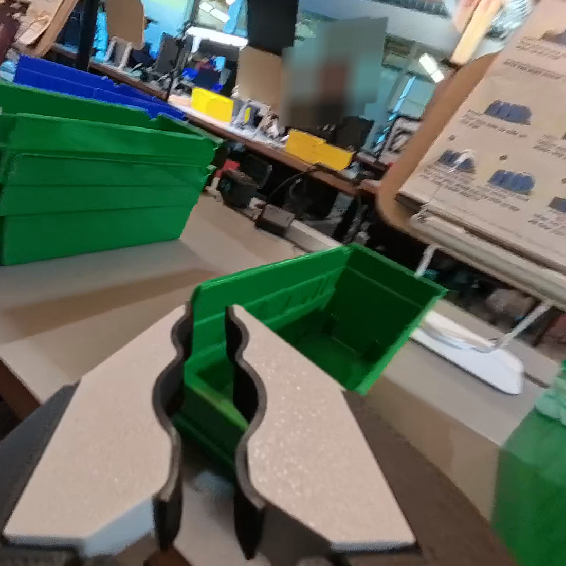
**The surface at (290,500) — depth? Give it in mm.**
66

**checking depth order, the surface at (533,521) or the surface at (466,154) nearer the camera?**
surface at (533,521)

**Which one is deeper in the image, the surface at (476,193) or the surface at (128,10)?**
surface at (128,10)

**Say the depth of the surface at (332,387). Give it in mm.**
96

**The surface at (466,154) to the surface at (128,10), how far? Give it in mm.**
2669

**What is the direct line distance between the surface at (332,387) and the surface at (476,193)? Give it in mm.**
522

